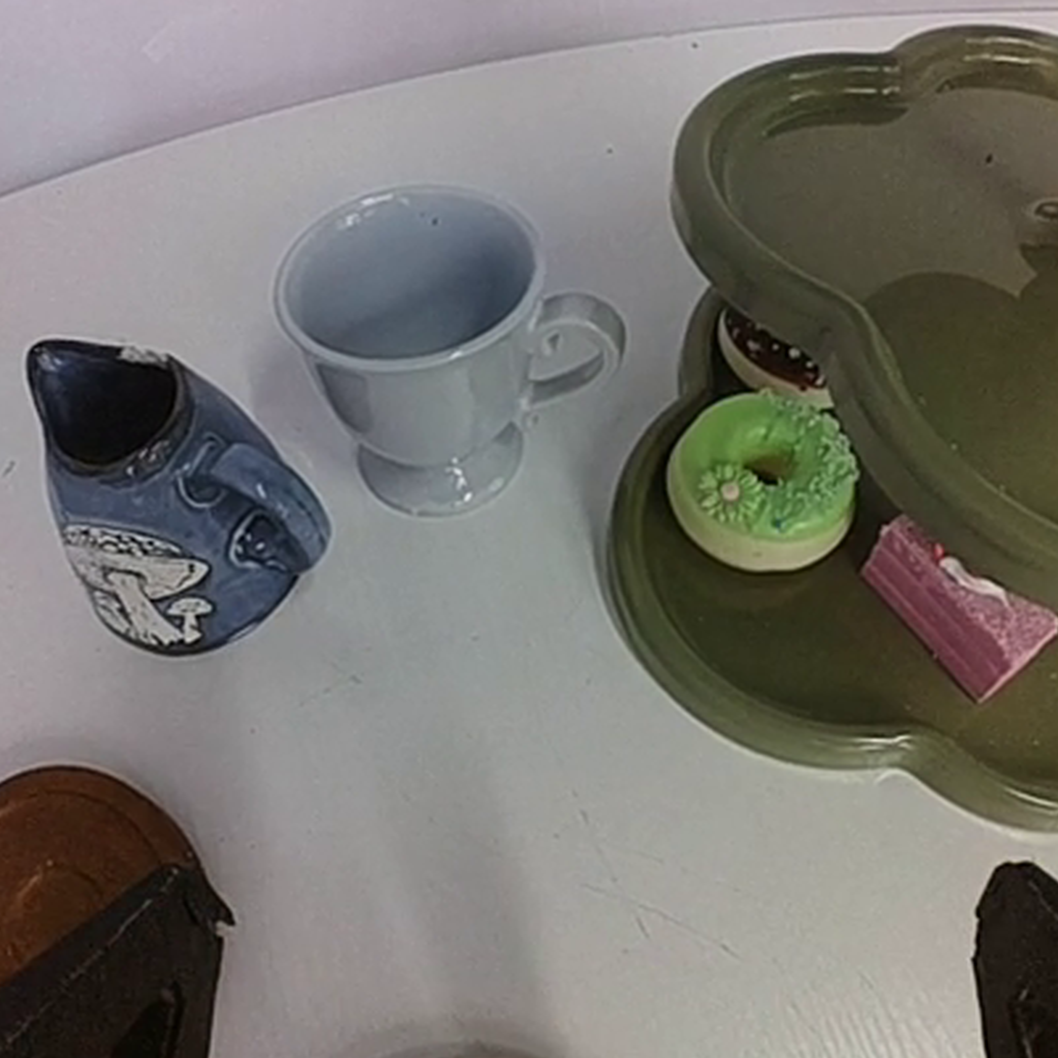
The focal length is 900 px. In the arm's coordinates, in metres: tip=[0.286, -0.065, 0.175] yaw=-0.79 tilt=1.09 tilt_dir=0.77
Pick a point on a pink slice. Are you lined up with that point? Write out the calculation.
Pink slice: pixel (964, 602)
Spot straight below the gripper: (581, 1004)
Offset right in the image ≈ 0.123 m
Offset up in the image ≈ 0.119 m
Image right, in the arm's axes = (cos(yaw), sin(yaw)) = (cos(-0.79), sin(-0.79)) = (0.704, -0.710)
Image up, in the arm's axes = (-sin(yaw), cos(yaw)) = (0.710, 0.704)
Move = offset right × image right + offset up × image up = 0.123 × (0.704, -0.710) + 0.119 × (0.710, 0.704) = (0.171, -0.004) m
New position = tip + move = (0.286, -0.065) + (0.171, -0.004) = (0.457, -0.069) m
Distance to move = √(0.171² + (-0.004)²) = 0.171 m
Lined up (within 0.02 m)? 0.171 ≥ 0.02, so no
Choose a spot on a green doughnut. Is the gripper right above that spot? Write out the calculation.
Green doughnut: pixel (761, 484)
Spot straight below the gripper: (581, 1004)
Offset right in the image ≈ 0.060 m
Offset up in the image ≈ 0.171 m
Image right, in the arm's axes = (cos(yaw), sin(yaw)) = (cos(-0.79), sin(-0.79)) = (0.704, -0.710)
Image up, in the arm's axes = (-sin(yaw), cos(yaw)) = (0.710, 0.704)
Move = offset right × image right + offset up × image up = 0.060 × (0.704, -0.710) + 0.171 × (0.710, 0.704) = (0.164, 0.078) m
New position = tip + move = (0.286, -0.065) + (0.164, 0.078) = (0.450, 0.013) m
Distance to move = √(0.164² + 0.078²) = 0.182 m
Lined up (within 0.02 m)? 0.182 ≥ 0.02, so no
